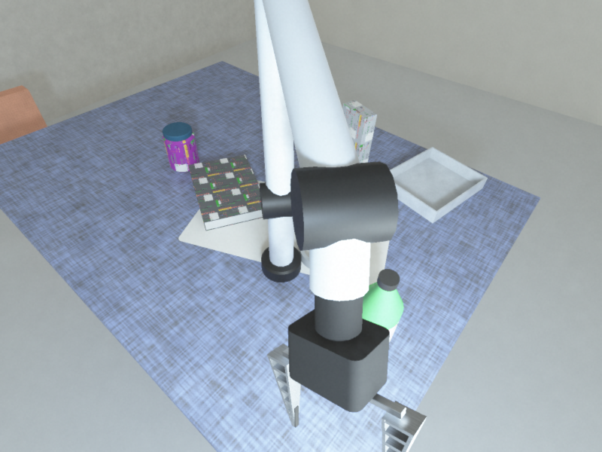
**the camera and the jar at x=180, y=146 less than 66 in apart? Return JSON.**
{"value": true}

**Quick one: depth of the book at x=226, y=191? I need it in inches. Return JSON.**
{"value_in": 36.2}

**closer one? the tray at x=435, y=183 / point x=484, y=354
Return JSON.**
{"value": "tray at x=435, y=183"}

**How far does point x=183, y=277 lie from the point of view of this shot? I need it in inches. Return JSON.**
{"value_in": 30.2}

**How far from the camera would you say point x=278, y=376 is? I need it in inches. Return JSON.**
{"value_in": 15.2}

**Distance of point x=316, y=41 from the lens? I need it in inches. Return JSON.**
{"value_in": 14.0}

